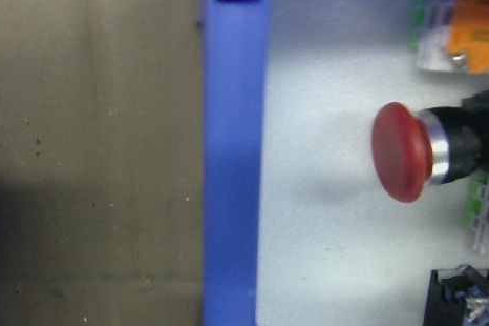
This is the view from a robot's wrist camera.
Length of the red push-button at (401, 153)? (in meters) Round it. About 0.04 meters
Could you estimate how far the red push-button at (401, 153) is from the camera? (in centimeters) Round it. About 21 centimeters
